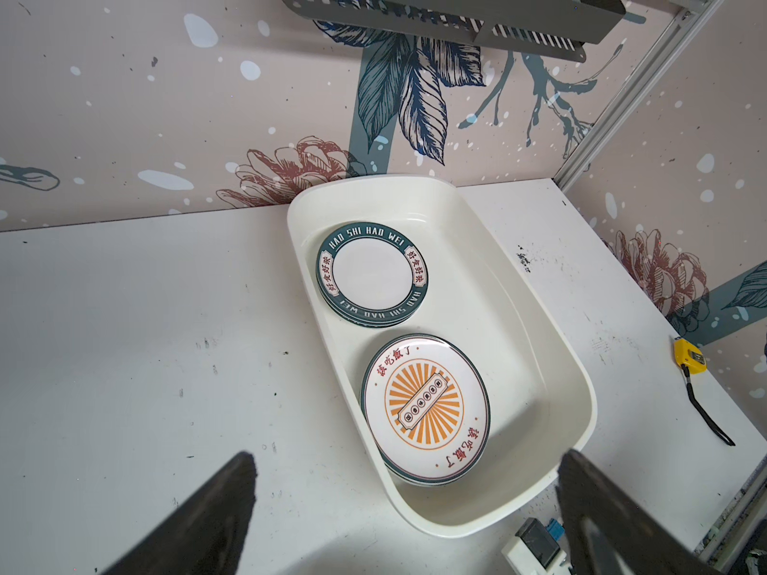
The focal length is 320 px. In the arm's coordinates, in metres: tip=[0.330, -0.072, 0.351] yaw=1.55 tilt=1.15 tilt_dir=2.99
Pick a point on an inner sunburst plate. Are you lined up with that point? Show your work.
Inner sunburst plate: at (425, 408)
Going straight down, the gripper lands at: (319, 527)
Gap right in the image ~ 0.120 m
Gap up in the image ~ 0.124 m
Image right, in the arm's axes = (cos(yaw), sin(yaw)) = (cos(1.55), sin(1.55)) = (0.021, 1.000)
Image up, in the arm's axes = (-sin(yaw), cos(yaw)) = (-1.000, 0.021)
Move = gap right * image right + gap up * image up = 0.120 * (0.021, 1.000) + 0.124 * (-1.000, 0.021) = (-0.121, 0.123) m
Target = tip + move = (0.330, -0.072) + (-0.121, 0.123) = (0.209, 0.051) m
Length of the move = sqrt((-0.121)**2 + 0.123**2) = 0.173 m
Lined up (within 0.02 m)? 0.173 >= 0.02, so no
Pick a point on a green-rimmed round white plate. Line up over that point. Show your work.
Green-rimmed round white plate: at (371, 268)
Going straight down, the gripper lands at: (319, 527)
Gap right in the image ~ 0.030 m
Gap up in the image ~ 0.322 m
Image right, in the arm's axes = (cos(yaw), sin(yaw)) = (cos(1.55), sin(1.55)) = (0.021, 1.000)
Image up, in the arm's axes = (-sin(yaw), cos(yaw)) = (-1.000, 0.021)
Move = gap right * image right + gap up * image up = 0.030 * (0.021, 1.000) + 0.322 * (-1.000, 0.021) = (-0.321, 0.037) m
Target = tip + move = (0.330, -0.072) + (-0.321, 0.037) = (0.009, -0.035) m
Length of the move = sqrt((-0.321)**2 + 0.037**2) = 0.323 m
Already lined up (within 0.02 m)? 0.323 >= 0.02, so no
